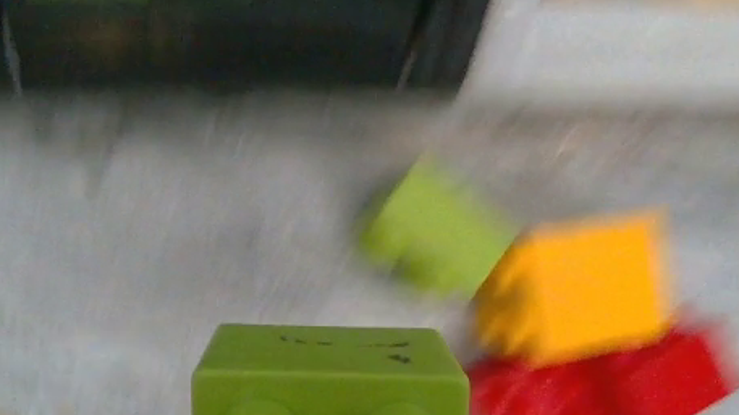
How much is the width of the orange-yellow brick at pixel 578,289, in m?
0.035 metres

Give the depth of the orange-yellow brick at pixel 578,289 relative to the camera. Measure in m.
0.163 metres

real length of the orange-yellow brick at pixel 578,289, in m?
0.049 metres

